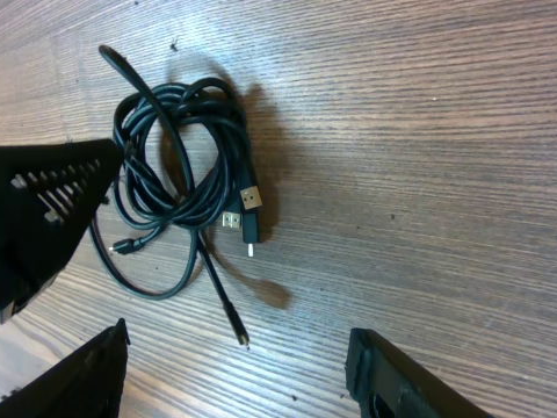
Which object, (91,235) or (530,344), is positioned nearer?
(530,344)

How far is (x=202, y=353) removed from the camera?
0.308 meters

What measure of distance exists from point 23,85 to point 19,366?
390 millimetres

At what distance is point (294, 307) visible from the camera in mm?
256

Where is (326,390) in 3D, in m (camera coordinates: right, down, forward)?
(0.032, 0.123, 0.258)

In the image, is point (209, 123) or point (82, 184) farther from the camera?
point (209, 123)

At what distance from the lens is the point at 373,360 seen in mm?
85

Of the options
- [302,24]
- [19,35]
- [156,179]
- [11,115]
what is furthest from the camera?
[11,115]

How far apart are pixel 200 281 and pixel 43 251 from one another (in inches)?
5.83

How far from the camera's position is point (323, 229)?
9.26 inches

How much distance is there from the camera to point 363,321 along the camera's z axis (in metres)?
0.235

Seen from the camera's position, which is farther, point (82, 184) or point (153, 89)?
point (153, 89)

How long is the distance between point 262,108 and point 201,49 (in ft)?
0.205

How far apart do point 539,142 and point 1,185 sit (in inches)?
9.33

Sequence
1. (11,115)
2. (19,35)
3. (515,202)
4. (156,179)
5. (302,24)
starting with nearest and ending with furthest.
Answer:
(515,202) → (302,24) → (156,179) → (19,35) → (11,115)

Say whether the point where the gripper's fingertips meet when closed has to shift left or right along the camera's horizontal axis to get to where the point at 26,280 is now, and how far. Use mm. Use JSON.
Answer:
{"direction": "left", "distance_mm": 99}

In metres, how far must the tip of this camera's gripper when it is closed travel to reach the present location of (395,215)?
0.143

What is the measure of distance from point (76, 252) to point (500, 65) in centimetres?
37.9

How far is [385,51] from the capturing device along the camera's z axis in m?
0.198

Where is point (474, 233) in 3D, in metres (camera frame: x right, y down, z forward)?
(0.097, 0.012, 0.197)

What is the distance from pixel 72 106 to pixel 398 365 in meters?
0.350

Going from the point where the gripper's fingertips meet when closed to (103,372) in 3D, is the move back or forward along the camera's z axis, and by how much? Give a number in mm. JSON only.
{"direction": "back", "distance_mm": 18}

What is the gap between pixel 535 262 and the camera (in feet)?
0.617

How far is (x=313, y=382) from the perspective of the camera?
0.857 feet

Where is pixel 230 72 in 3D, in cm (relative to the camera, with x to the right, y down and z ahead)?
(-3.2, -8.9, 24.3)

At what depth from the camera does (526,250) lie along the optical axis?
0.189 metres

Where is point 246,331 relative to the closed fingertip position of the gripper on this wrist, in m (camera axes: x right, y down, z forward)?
(-0.015, 0.057, 0.186)
